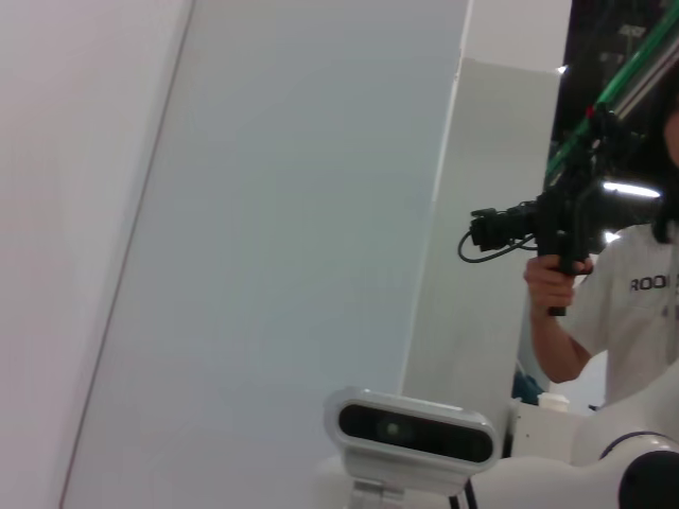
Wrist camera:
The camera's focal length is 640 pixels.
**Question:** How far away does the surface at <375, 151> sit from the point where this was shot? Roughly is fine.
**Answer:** Roughly 863 millimetres from the viewpoint.

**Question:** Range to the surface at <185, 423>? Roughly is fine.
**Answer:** 811 millimetres.

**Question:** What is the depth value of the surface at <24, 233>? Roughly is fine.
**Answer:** Roughly 627 millimetres.

